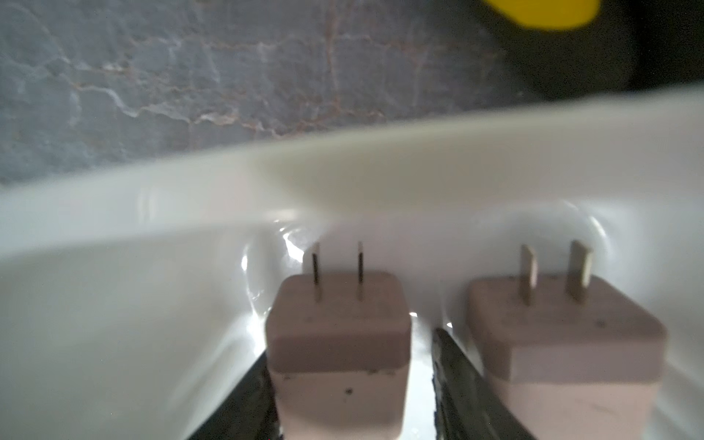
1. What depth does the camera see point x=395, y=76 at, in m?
About 0.072 meters.
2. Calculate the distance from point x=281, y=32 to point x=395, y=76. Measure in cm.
About 3.5 centimeters.
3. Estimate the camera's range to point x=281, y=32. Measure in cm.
About 7.2 centimeters.
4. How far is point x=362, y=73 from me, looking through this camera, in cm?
About 7.2 centimeters.
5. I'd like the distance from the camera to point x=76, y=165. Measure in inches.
About 3.6 inches.
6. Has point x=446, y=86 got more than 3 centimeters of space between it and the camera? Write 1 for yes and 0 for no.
1
